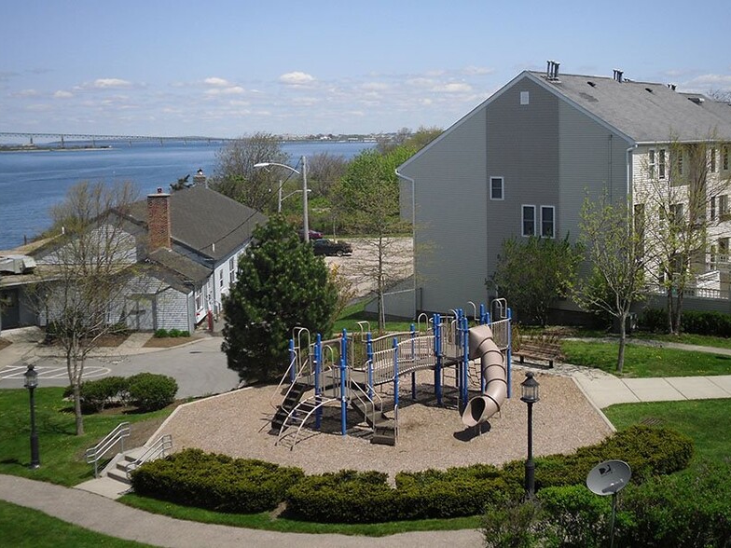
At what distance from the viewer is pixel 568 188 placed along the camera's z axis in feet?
127

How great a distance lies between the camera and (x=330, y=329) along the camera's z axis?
94.8 ft

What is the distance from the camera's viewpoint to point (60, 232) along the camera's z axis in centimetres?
3875

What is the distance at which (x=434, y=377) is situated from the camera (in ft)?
87.1

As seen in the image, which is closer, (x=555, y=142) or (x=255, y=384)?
(x=255, y=384)

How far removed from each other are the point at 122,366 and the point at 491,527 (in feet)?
79.3

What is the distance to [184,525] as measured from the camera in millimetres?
18154

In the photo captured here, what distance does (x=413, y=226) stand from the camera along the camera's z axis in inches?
1661

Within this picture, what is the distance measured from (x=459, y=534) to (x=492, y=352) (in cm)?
806

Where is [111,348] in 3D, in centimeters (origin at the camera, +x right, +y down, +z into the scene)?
(-1140, 333, 3929)

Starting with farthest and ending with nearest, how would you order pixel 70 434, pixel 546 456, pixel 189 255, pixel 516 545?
1. pixel 189 255
2. pixel 70 434
3. pixel 546 456
4. pixel 516 545

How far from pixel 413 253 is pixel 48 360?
17290 millimetres

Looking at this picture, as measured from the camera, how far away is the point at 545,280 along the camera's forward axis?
3751cm

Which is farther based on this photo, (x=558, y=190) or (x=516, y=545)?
(x=558, y=190)

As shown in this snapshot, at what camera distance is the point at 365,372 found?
24.2 metres

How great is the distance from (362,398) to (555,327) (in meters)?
16.9

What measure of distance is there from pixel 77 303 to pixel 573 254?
20755mm

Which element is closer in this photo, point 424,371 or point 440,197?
point 424,371

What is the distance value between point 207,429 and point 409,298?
2220 centimetres

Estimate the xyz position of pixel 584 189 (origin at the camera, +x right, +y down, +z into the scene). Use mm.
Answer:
(9521, -3674, 38234)

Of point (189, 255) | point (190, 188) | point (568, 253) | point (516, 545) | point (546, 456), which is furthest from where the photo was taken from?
point (190, 188)

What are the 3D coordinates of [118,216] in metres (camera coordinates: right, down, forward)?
(-11.71, -2.72, 41.57)

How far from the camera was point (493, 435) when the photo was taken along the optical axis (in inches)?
888
